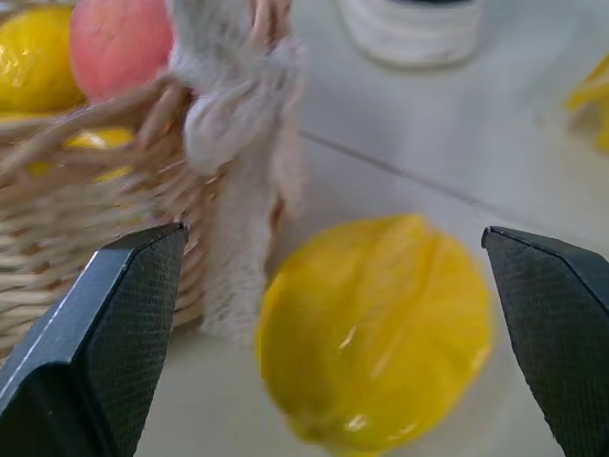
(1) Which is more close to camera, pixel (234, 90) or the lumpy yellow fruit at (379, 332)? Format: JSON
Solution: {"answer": "pixel (234, 90)"}
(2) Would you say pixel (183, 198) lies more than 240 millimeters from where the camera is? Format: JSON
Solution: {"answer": false}
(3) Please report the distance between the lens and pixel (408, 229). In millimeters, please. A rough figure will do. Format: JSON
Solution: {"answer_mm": 166}
